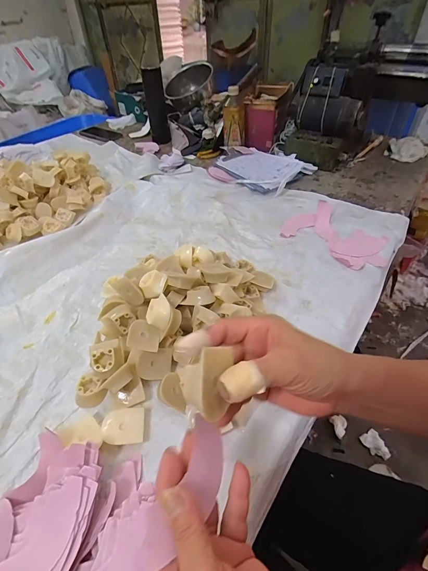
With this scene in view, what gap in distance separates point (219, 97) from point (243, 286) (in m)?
0.819

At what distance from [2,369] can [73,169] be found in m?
0.529

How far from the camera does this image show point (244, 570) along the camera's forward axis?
0.625 ft

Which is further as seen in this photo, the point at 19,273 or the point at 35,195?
the point at 35,195

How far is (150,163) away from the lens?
891 millimetres

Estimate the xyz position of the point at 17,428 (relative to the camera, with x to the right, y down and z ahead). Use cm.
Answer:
(-25.0, 18.2, 38.6)

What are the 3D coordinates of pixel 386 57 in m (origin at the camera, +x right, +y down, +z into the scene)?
(0.418, -0.553, 0.735)

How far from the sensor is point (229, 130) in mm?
894

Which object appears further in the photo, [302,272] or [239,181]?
[239,181]

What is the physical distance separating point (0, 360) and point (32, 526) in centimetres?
25.1

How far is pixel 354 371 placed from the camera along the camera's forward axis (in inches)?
8.89

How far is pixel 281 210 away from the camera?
71.9 cm

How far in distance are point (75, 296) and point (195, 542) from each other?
44.7cm

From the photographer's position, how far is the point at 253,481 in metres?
0.334

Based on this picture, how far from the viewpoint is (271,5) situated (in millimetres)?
1876

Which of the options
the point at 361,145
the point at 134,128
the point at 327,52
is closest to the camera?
the point at 327,52

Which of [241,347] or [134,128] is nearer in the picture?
[241,347]

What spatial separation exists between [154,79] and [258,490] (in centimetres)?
104.6

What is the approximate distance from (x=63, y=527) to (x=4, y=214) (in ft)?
1.942

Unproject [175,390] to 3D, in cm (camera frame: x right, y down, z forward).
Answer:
(-5.1, 13.7, 39.6)

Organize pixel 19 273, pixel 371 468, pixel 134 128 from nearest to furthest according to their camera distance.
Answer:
pixel 371 468
pixel 19 273
pixel 134 128

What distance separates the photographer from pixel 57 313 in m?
0.510

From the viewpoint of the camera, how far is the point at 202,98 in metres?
1.031
